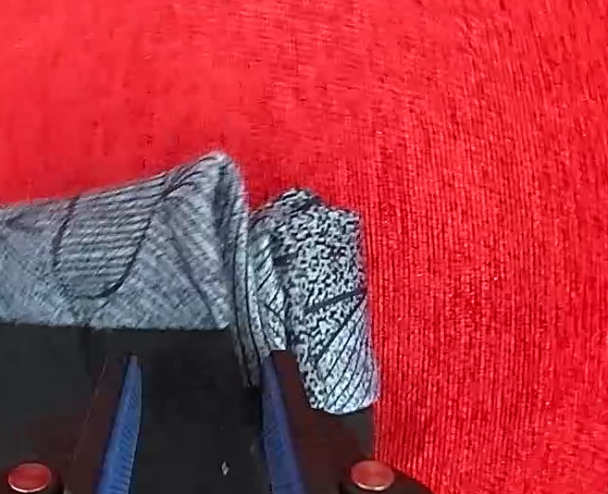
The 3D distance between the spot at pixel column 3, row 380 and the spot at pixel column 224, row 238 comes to 8.0 cm.
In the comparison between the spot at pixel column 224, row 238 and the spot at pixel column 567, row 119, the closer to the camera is the spot at pixel column 224, row 238.
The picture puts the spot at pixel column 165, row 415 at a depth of 12.4 cm.
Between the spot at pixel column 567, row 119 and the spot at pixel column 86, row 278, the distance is 14.7 cm.
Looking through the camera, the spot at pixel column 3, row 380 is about 14.3 cm away.
